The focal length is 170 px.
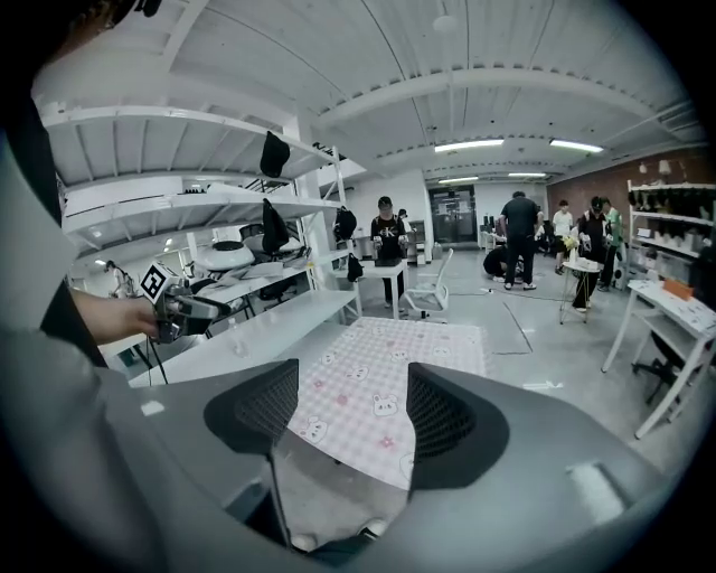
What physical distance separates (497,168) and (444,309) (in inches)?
193.71

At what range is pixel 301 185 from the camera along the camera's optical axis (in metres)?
1.632

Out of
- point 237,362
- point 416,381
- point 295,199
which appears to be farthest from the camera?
point 295,199

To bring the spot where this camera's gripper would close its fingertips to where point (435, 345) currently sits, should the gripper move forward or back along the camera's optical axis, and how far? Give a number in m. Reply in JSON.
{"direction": "forward", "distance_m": 0.565}

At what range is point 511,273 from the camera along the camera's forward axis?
88.77 inches

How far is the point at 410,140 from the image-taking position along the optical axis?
2665 mm

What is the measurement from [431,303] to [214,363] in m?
1.727

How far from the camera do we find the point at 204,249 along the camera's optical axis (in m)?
0.781

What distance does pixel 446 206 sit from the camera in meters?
4.623

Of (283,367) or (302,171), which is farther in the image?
(302,171)

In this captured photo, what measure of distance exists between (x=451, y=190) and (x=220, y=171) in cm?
566.2

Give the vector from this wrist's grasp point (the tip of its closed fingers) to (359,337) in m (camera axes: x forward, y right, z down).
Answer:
(0.733, 0.033, 0.233)

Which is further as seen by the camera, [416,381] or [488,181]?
[488,181]

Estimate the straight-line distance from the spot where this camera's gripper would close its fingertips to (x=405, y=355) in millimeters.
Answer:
643

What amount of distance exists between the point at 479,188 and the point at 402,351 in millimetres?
5929

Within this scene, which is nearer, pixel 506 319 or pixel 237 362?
pixel 237 362

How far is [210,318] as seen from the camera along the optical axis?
0.869ft

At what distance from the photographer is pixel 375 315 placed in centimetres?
233.5

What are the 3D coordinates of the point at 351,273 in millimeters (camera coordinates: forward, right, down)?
(1520, -24, -71)

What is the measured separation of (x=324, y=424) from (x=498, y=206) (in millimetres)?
6465

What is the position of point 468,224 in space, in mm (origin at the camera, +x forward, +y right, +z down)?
(4586, 3560, -1791)

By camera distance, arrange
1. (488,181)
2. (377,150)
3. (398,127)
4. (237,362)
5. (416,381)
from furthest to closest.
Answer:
(488,181) > (377,150) > (398,127) > (237,362) > (416,381)

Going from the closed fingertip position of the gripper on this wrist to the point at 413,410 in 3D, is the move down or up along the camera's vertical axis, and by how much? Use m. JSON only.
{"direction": "down", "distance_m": 0.018}

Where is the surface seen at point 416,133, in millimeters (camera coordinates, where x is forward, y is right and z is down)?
(2404, 1133, -2694)

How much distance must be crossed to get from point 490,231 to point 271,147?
5846 mm

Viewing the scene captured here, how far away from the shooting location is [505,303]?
191.7 centimetres

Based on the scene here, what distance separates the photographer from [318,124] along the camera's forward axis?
5.664 feet
